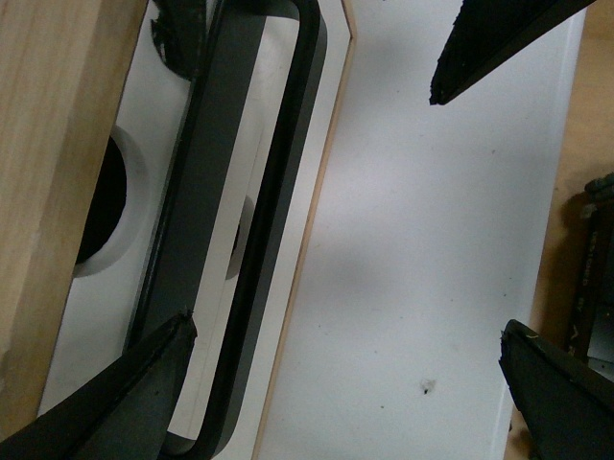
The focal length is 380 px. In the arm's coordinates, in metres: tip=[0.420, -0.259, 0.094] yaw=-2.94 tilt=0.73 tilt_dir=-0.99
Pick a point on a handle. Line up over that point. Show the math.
Handle: at (171, 282)
Going straight down, the gripper lands at: (393, 301)
Gap right in the picture ≈ -0.061 m
Gap up in the picture ≈ 0.008 m
Picture right, in the arm's axes = (cos(yaw), sin(yaw)) = (cos(-2.94), sin(-2.94)) = (-0.980, -0.200)
Picture up, in the arm's axes = (-sin(yaw), cos(yaw)) = (0.200, -0.980)
Move = gap right × picture right + gap up × picture up = -0.061 × (-0.980, -0.200) + 0.008 × (0.200, -0.980) = (0.061, 0.004) m
Target = tip + move = (0.420, -0.259) + (0.061, 0.004) = (0.481, -0.255) m
Distance to move = √(0.061² + 0.004²) = 0.061 m
Lined up before moving (within 0.02 m)? 0.061 ≥ 0.02, so no
